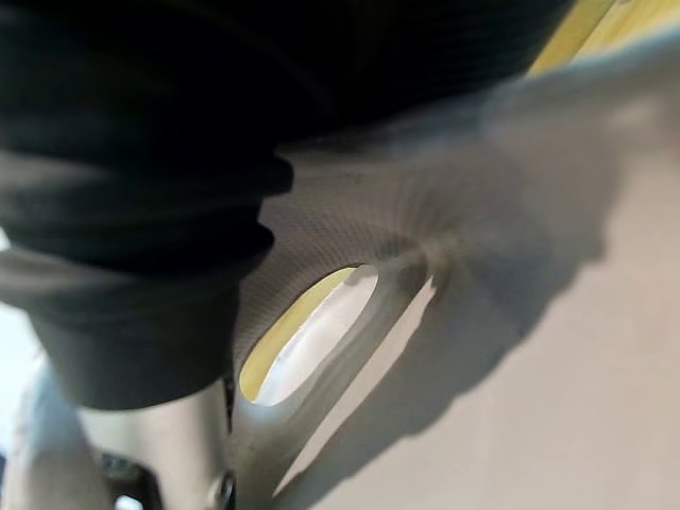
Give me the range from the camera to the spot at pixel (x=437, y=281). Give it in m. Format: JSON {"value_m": 0.094}
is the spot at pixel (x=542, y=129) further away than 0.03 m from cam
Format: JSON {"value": true}
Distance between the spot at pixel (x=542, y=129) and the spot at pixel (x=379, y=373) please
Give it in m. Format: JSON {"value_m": 0.071}
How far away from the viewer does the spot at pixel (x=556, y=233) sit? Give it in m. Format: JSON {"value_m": 0.072}
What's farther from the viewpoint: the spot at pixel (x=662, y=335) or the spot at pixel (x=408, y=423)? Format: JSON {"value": "spot at pixel (x=408, y=423)"}
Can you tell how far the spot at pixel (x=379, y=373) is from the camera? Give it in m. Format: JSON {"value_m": 0.093}
